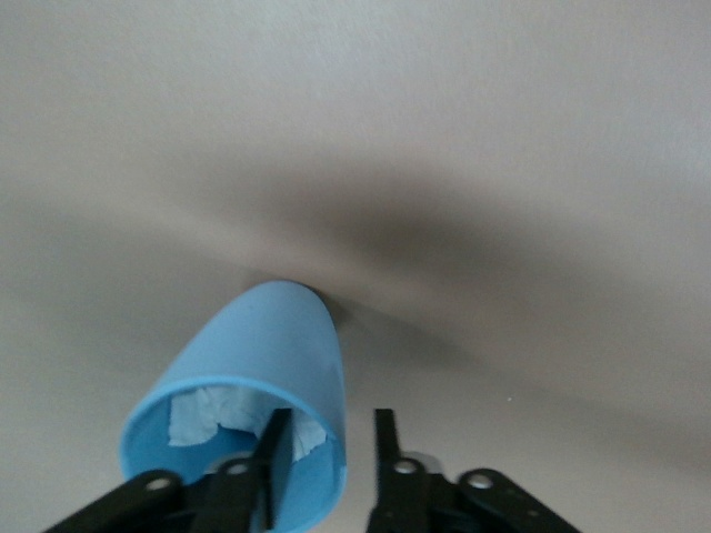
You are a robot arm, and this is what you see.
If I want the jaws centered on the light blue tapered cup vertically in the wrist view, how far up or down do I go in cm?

3.6 centimeters up

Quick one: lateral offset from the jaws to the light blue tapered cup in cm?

2.3 centimeters left

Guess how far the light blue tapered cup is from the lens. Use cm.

About 16.0 centimeters

